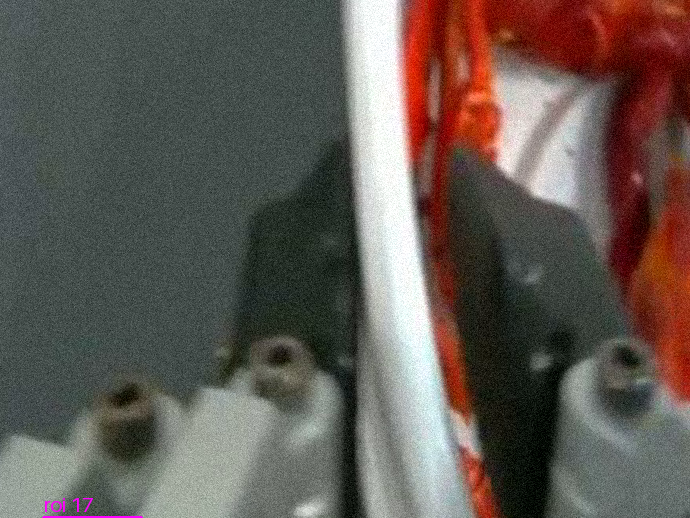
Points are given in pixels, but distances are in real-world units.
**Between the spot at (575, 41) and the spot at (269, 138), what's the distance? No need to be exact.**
77 millimeters

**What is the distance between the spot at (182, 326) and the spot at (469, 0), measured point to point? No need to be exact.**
85 millimeters

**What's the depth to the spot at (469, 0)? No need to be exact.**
162 millimeters

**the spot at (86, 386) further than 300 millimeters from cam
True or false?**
False

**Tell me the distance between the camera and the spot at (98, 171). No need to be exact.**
183 millimeters

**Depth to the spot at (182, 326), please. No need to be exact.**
179 millimeters

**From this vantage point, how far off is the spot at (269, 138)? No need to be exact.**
195 millimeters

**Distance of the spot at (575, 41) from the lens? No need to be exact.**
177 millimeters

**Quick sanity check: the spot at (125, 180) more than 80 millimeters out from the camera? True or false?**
True

